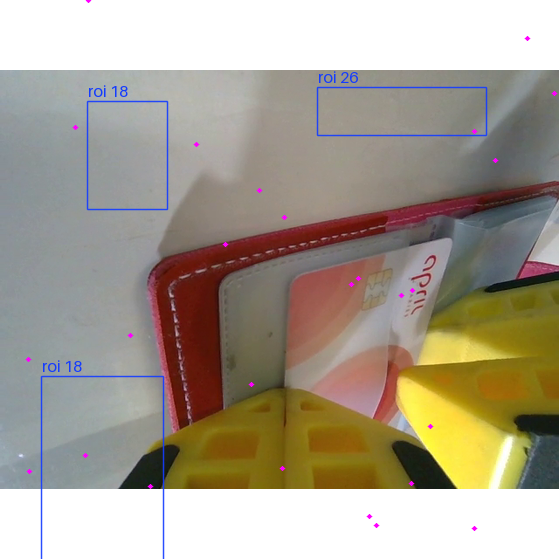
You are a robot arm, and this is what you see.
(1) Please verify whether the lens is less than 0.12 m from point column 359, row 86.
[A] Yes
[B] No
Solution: [A] Yes
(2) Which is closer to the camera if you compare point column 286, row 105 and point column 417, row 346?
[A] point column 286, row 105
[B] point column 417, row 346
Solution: [A] point column 286, row 105
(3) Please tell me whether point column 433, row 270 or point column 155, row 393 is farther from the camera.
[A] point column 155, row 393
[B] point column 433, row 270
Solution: [B] point column 433, row 270
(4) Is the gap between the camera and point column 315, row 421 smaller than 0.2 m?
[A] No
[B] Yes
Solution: [B] Yes
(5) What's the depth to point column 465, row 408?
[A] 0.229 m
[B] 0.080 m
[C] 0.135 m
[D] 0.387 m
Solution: [B] 0.080 m
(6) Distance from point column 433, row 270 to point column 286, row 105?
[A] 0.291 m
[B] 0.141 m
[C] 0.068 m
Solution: [C] 0.068 m
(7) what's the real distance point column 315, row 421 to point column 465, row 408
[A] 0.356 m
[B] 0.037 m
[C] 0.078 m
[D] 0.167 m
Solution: [B] 0.037 m
